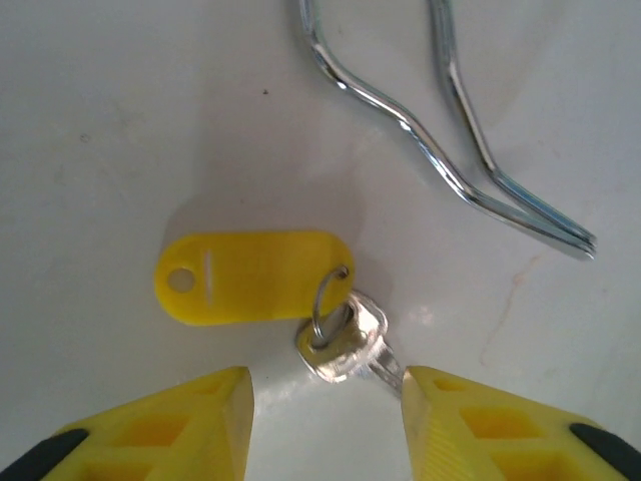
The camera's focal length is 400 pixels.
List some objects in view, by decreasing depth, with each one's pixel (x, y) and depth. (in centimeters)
1. silver metal key: [357, 346], 11.0 cm
2. yellow plastic key tag: [225, 278], 9.4 cm

